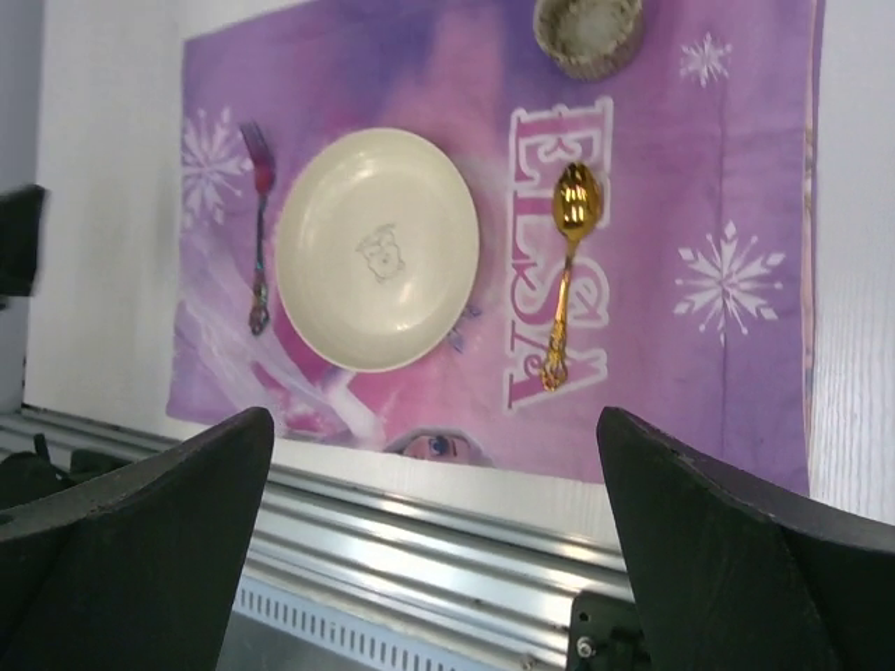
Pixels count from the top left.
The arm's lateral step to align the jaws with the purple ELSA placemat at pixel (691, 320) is 0.17 meters right.
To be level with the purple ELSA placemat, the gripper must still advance 0.16 meters.
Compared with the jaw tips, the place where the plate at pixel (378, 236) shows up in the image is higher.
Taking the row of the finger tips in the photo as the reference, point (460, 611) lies below it.
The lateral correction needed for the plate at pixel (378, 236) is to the left.
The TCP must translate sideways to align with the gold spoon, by 0.09 meters right.
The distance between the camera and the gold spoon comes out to 0.38 meters.
